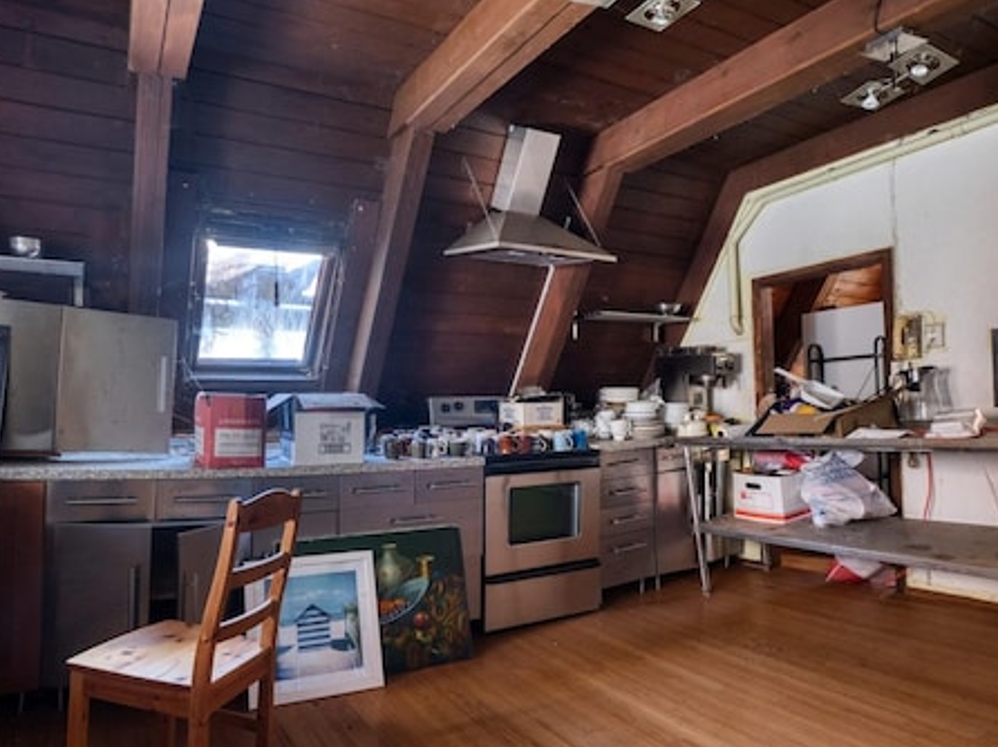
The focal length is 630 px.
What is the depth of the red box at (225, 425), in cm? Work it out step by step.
Edges: (230, 392), (230, 468)
Physical size ≈ 30.8 cm
Size in pixels = 468 - 392 = 76 px
Depth = focal length · physical size / size in pixels = 630 · 30.8 / 76 = 255.3 cm
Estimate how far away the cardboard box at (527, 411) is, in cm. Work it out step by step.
Edges: (498, 414), (564, 412)
Physical size ≈ 36.7 cm
Size in pixels = √((564 - 498)² + (414 - 412)²) = 66 px
Depth = focal length · physical size / size in pixels = 630 · 36.7 / 66 = 350.3 cm
